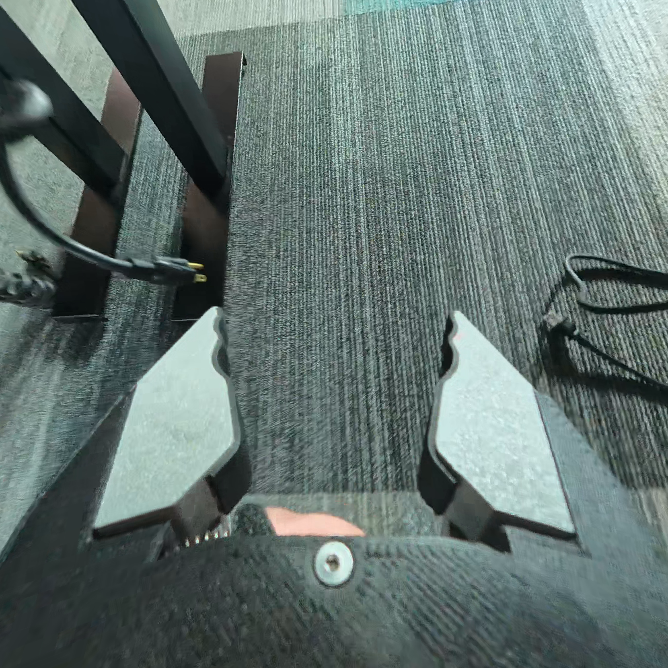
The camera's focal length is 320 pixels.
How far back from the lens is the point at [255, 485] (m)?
0.423 m

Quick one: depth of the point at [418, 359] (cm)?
45.4 cm

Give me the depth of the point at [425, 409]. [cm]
43.1 cm

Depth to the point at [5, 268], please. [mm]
575 mm

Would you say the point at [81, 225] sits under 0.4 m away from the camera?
no

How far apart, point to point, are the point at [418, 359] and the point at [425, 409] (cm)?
6.9 cm

